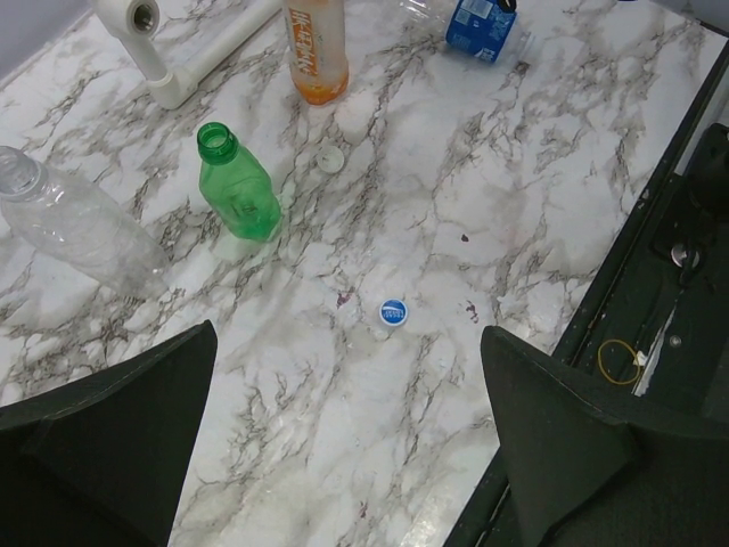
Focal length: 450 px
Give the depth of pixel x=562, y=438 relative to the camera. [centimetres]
8.9 cm.

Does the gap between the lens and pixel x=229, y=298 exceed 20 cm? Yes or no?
Yes.

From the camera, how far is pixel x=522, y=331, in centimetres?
46.3 cm.

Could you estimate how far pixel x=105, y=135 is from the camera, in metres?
0.524 m.

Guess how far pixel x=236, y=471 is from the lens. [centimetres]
41.6 cm.

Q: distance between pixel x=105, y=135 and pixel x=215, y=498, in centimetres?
42.6 cm.

